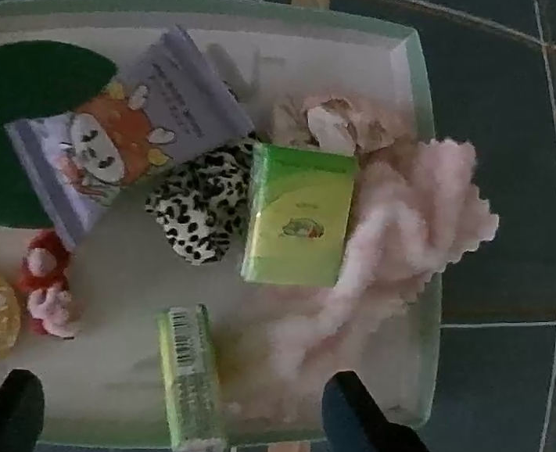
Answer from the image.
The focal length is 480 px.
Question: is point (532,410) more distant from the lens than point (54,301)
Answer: Yes

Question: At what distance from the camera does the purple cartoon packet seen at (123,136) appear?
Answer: 0.197 m

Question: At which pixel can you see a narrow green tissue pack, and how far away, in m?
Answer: (191,382), 0.191 m

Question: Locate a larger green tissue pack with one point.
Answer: (299,214)

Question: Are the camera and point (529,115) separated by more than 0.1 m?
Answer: Yes

